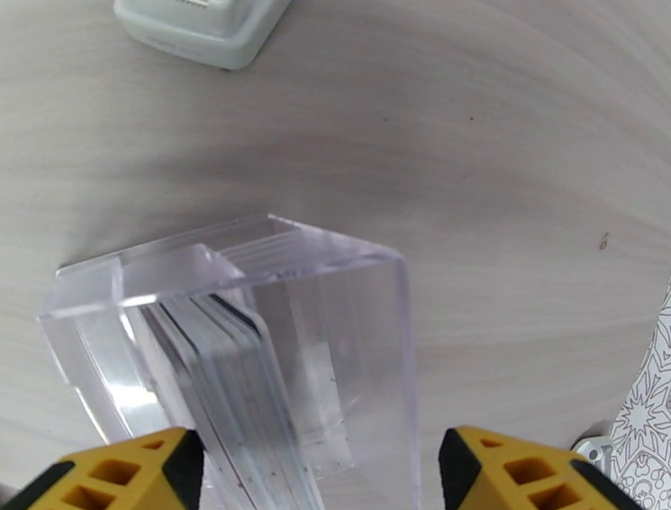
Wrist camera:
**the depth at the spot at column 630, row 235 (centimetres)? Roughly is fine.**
around 18 cm

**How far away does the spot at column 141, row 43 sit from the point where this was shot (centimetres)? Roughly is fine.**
around 10 cm

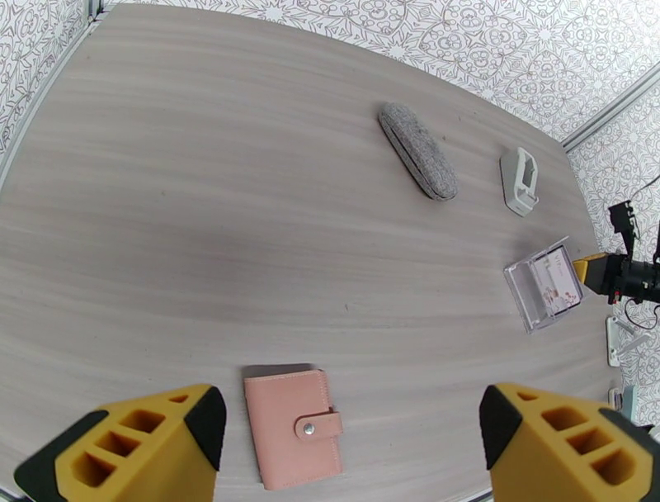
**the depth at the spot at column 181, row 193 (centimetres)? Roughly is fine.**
around 32 cm

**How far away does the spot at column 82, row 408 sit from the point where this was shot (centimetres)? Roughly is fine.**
around 20 cm

